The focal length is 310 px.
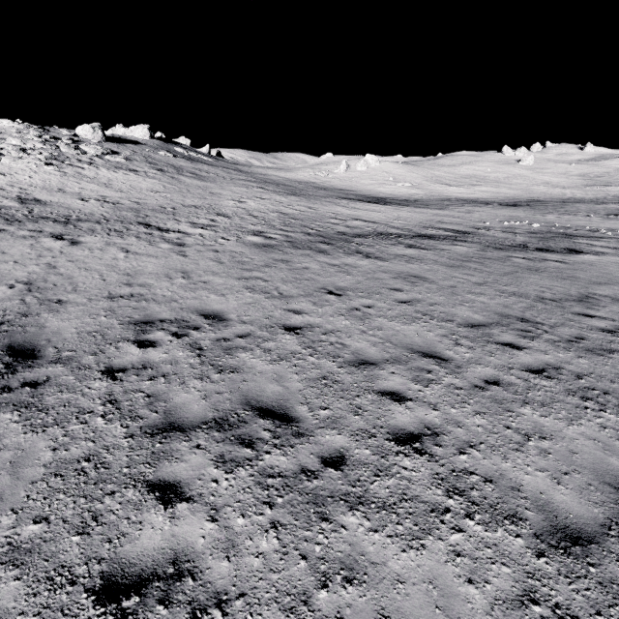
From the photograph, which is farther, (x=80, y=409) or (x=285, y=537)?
(x=80, y=409)

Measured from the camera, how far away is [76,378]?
6.12m

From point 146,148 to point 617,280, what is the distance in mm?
56613

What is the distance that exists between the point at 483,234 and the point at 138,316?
2155cm

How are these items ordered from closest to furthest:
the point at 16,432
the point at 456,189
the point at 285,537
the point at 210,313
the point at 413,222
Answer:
the point at 285,537 < the point at 16,432 < the point at 210,313 < the point at 413,222 < the point at 456,189

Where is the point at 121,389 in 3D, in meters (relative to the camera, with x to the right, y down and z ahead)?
(-3.59, 1.52, 5.91)

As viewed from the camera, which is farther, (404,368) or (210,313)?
(210,313)

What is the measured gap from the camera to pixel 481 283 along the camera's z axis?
12.1m

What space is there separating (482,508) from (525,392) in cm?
321

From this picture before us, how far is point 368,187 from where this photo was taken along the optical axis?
56.4 m

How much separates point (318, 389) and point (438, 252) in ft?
41.7

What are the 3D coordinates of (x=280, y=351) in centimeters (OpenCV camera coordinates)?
(-67, 99, 732)

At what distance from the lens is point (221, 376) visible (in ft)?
21.0

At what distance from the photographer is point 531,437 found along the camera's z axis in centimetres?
530

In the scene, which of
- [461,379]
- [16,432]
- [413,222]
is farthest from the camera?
[413,222]

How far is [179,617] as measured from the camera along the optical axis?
3.05 meters

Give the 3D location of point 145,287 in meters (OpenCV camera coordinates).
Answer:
(-5.50, -0.73, 10.38)

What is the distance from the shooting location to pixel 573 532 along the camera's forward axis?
3934 mm

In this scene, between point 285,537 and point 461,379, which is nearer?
point 285,537

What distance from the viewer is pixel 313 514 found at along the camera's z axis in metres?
4.00

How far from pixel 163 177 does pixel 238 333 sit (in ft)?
108

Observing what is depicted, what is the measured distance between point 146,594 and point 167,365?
4109mm

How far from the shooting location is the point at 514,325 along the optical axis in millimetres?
9047
